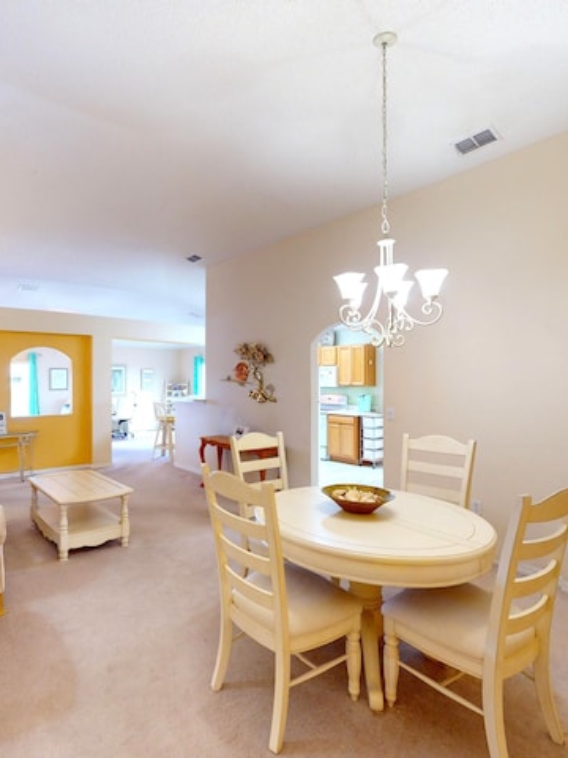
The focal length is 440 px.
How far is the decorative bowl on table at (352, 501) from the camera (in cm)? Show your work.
Endpoints: (322, 490), (391, 499)
Actual span ≈ 32.9 cm
Apparent span = √((391 - 322)² + (499 - 490)²) = 70 px
Distance = focal length · actual span / apparent span = 440 · 32.9 / 70 = 206.8 cm
